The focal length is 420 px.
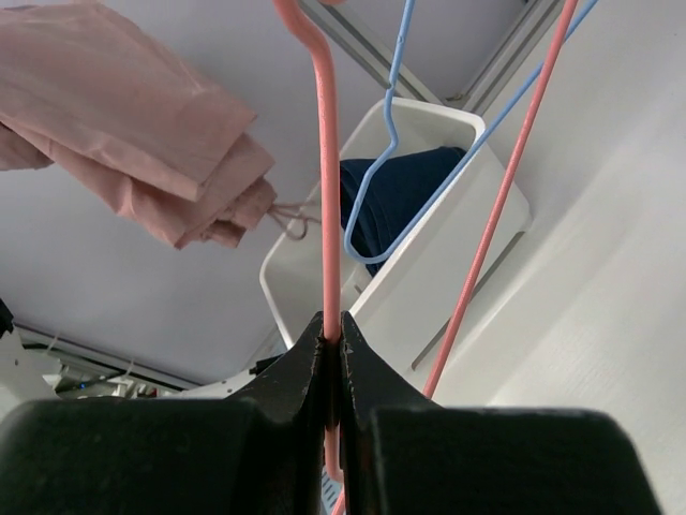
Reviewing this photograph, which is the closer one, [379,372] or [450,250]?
[379,372]

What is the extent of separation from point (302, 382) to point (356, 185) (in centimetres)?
38.8

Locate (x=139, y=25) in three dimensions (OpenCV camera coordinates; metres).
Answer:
(-0.291, -0.338, 0.595)

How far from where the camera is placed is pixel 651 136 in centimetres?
47.3

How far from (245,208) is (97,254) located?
1.305 ft

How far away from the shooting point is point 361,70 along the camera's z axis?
0.707 m

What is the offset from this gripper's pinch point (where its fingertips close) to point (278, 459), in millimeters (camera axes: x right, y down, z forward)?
(-3, 1, -105)

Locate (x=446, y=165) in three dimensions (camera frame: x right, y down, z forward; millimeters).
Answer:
(127, -117, 516)

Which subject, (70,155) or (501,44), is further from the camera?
(501,44)

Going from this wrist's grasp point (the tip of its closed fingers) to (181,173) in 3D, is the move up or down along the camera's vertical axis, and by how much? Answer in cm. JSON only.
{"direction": "up", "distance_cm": 11.0}

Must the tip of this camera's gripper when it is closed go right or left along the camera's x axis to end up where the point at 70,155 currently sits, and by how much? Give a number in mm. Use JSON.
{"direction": "left", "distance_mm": 261}

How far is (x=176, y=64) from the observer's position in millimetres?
463

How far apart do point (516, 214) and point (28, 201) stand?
28.48 inches

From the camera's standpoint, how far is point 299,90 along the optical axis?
70.1cm

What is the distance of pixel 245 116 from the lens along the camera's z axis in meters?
0.476

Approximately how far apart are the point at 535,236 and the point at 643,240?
0.394 feet

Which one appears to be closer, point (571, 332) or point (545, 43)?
point (571, 332)

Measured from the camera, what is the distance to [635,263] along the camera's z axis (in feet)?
1.396

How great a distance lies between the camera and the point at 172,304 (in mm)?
807

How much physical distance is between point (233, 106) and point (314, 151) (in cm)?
29.5

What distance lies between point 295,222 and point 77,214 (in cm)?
36.0

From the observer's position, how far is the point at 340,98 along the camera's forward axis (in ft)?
2.364

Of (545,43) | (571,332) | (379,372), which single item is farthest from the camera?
(545,43)

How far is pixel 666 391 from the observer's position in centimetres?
35.9

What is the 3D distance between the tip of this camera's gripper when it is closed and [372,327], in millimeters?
340

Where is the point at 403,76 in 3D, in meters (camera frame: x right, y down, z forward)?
(0.092, -0.280, 0.635)

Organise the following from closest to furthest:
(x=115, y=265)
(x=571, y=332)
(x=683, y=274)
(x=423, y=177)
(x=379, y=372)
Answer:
1. (x=379, y=372)
2. (x=683, y=274)
3. (x=571, y=332)
4. (x=423, y=177)
5. (x=115, y=265)
